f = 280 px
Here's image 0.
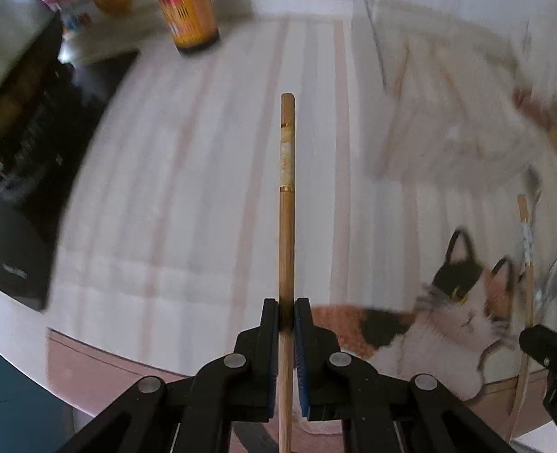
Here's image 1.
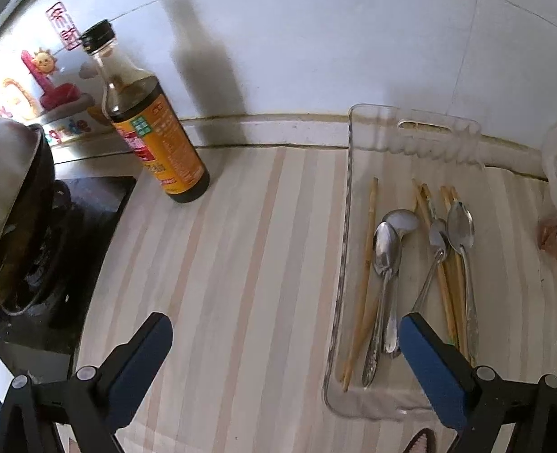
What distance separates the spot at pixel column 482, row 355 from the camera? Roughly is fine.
20 cm

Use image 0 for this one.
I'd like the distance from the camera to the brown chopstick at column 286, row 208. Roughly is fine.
12 cm

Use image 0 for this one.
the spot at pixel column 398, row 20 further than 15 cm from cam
yes

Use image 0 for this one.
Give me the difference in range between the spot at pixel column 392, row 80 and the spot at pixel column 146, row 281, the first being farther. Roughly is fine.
5 cm

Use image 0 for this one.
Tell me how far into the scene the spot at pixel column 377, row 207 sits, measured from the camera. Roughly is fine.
23 cm

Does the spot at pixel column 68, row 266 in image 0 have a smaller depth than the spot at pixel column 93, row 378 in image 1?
no

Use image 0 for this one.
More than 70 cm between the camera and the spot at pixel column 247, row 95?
no

